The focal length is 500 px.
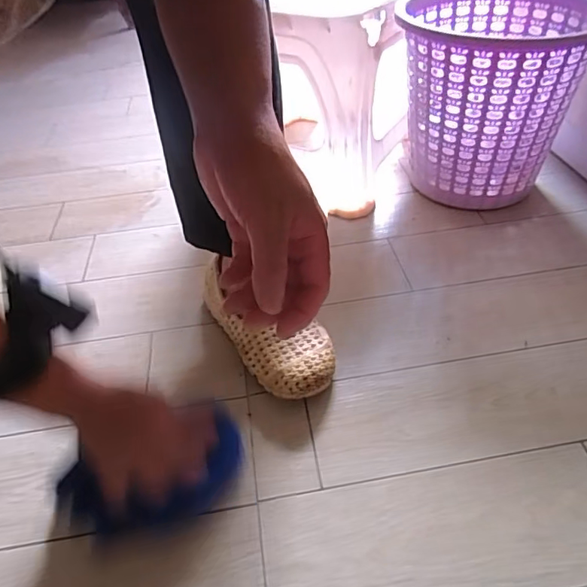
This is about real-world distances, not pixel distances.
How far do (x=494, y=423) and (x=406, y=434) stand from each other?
8.9 cm

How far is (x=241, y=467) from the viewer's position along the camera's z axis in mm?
466

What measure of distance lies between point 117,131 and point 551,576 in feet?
3.575

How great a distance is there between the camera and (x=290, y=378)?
19.91 inches

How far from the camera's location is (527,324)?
1.894ft

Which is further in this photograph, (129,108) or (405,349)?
(129,108)

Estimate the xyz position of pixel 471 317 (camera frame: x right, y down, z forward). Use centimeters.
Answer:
(21.3, 2.8, 58.9)

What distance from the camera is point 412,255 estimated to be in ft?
2.259

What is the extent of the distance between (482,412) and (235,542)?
268 millimetres

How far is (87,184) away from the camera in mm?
927

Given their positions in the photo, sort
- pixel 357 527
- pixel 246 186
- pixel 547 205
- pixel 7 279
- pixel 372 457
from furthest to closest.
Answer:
pixel 547 205 > pixel 372 457 > pixel 357 527 > pixel 7 279 > pixel 246 186

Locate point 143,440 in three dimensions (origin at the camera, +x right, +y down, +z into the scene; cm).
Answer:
(-12.7, 12.5, 42.7)

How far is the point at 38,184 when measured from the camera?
3.038 feet

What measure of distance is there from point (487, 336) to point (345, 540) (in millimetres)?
283

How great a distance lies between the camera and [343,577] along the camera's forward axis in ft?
1.304

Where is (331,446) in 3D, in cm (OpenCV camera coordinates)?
(3.7, 14.9, 48.4)

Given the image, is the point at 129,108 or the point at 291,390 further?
the point at 129,108

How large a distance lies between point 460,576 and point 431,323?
0.906 ft

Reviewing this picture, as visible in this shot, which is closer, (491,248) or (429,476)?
(429,476)

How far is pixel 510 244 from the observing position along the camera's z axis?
691 millimetres

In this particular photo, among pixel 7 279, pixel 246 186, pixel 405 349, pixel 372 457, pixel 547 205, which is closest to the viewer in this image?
pixel 246 186

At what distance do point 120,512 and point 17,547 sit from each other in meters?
0.100

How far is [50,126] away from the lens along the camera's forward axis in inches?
42.92
